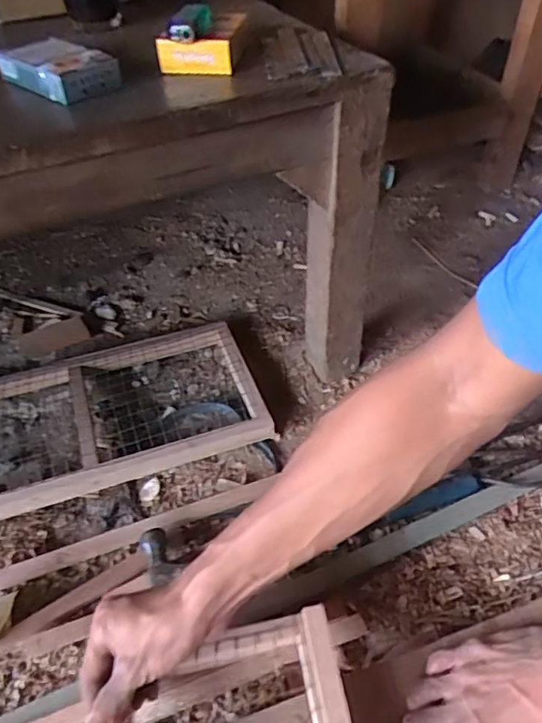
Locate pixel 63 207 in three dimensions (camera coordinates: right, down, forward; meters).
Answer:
(-0.155, -0.115, 0.426)

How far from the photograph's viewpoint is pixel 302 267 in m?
0.88

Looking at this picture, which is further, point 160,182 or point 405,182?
point 405,182

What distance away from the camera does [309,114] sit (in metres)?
0.46

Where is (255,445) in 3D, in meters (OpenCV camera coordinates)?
(-0.018, 0.098, 0.653)

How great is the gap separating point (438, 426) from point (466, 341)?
0.06m

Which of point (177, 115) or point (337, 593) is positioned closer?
point (177, 115)

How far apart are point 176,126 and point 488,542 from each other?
46.4 cm

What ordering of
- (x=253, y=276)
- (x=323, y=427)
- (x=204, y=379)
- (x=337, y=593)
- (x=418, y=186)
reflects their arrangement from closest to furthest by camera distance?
1. (x=323, y=427)
2. (x=337, y=593)
3. (x=204, y=379)
4. (x=253, y=276)
5. (x=418, y=186)

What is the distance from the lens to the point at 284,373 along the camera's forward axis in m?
0.73

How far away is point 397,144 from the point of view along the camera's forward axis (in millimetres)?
870

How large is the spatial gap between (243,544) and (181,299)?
52.3cm

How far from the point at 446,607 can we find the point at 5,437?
0.52m

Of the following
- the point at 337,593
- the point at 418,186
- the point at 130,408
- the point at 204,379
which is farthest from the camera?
the point at 418,186

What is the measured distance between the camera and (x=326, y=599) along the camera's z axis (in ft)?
1.67

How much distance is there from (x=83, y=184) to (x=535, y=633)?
48.4 centimetres

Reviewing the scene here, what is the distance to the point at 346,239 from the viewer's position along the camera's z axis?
564 millimetres

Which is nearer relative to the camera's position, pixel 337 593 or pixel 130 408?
pixel 337 593

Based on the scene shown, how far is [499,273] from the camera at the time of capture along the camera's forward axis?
0.31 meters

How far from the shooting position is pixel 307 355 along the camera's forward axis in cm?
72.1

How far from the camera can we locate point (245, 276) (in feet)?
2.85

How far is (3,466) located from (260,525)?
39.2 cm

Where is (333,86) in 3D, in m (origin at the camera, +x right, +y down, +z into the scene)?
(0.049, -0.218, 0.451)
